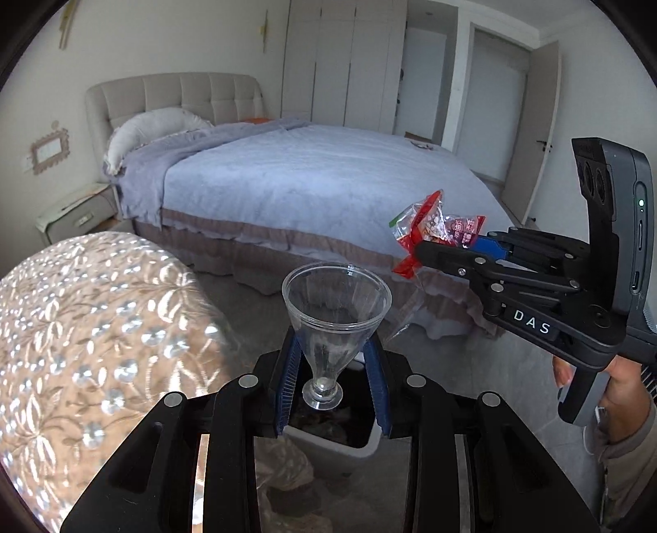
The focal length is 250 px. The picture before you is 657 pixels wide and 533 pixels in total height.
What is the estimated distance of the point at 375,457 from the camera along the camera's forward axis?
1.757 ft

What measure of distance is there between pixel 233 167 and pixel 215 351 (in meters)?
0.77

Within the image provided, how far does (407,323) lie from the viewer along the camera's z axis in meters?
0.87

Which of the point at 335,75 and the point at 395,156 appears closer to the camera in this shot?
the point at 395,156

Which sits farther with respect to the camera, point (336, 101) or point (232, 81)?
point (336, 101)

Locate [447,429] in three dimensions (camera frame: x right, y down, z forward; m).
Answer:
(0.032, 0.042, 0.053)

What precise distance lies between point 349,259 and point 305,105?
2.94 meters

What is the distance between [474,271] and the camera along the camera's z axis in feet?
0.40

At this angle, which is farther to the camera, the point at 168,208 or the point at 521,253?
the point at 168,208

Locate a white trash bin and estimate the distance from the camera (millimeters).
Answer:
(353, 445), 342 millimeters

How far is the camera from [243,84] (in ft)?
6.09

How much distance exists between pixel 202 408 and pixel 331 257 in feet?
2.31

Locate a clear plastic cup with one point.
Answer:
[336, 324]

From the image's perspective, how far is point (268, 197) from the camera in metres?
0.73

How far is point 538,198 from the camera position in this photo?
78.75 inches

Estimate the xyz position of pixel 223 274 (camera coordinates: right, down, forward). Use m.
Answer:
(-0.452, 0.000, 1.018)

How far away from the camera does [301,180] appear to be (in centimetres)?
70.1

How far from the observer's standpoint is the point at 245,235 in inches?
32.57

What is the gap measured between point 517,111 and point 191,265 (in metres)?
3.99
